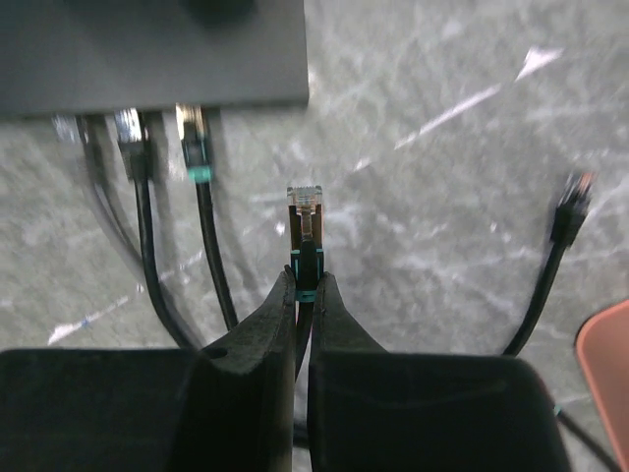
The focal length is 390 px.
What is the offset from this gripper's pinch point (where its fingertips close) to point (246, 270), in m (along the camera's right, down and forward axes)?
(-0.037, 0.002, 0.069)

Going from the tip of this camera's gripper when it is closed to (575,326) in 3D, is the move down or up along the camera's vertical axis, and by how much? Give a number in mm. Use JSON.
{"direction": "down", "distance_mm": 40}

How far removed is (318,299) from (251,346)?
0.04 meters

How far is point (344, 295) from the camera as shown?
0.739 feet

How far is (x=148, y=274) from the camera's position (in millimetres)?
205

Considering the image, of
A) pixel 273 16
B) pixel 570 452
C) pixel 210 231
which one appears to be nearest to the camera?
pixel 273 16

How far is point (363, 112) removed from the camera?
0.20m

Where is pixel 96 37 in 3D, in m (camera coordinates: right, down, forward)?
(-0.096, -0.084, 0.164)

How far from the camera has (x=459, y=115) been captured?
20.5 centimetres

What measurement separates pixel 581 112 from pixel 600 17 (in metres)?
0.05

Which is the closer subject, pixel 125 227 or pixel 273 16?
pixel 273 16

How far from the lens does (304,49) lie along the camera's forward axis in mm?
169

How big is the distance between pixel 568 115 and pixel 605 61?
0.03 metres

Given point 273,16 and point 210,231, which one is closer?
point 273,16

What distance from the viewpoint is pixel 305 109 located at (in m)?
0.20

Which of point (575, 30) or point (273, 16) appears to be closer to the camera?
point (273, 16)

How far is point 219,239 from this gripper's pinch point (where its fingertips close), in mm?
83

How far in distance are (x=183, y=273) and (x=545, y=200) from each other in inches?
8.26

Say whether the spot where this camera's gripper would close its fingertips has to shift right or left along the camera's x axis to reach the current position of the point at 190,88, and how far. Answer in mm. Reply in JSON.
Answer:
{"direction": "left", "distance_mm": 53}

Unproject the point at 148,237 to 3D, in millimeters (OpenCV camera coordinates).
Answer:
(-89, 2, 197)

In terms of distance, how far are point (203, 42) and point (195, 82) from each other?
0.02 metres

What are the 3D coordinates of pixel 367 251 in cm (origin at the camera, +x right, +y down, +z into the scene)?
(2.6, 1.0, 22.0)

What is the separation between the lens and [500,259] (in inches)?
8.89

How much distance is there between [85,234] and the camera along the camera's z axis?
20.8 cm

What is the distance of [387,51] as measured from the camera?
195 mm

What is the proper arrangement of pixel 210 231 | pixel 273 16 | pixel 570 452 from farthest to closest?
1. pixel 570 452
2. pixel 210 231
3. pixel 273 16

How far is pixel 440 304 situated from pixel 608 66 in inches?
6.17
